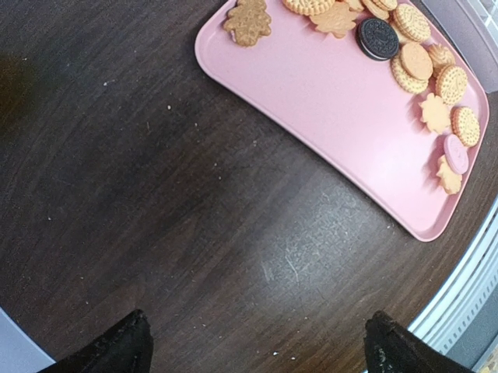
How should I move — left/right, up/down — so the gripper aims at the pink round @ (455, 151)? Report lengths in mm.
=> The sideways and vertical offset from the gripper's axis to the pink round @ (455, 151) is 211 mm to the right and 37 mm up.
Could you estimate how far the pink tray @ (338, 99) is from the fingertips of the gripper? Report lengths in mm.
=> Right now, the pink tray is 195 mm from the gripper tips.
Let me know the depth of the pink round @ (455, 151). Report lengths in mm.
=> The pink round @ (455, 151) lies at roughly 222 mm from the camera.
